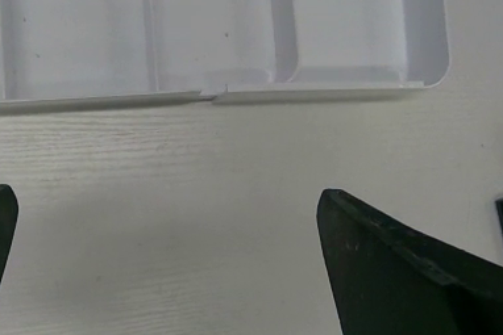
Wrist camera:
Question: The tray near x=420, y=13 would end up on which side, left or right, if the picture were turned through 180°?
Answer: left

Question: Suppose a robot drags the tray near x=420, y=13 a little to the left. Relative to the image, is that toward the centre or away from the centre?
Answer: toward the centre

